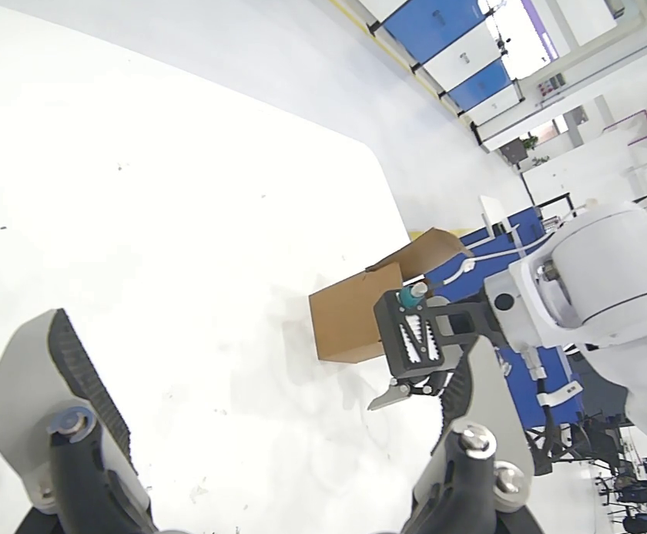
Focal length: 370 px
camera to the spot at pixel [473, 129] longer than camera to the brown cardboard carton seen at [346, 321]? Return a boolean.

true

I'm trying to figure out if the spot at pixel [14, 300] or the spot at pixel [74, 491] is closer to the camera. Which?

the spot at pixel [74, 491]

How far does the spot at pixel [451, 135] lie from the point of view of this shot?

about 5582 mm

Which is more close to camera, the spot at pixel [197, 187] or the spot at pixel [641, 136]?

the spot at pixel [197, 187]

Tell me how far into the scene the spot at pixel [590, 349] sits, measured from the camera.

about 333 mm

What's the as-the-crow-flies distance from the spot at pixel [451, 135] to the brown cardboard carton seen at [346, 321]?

about 5757 mm

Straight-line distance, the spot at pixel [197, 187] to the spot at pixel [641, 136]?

about 8360 mm

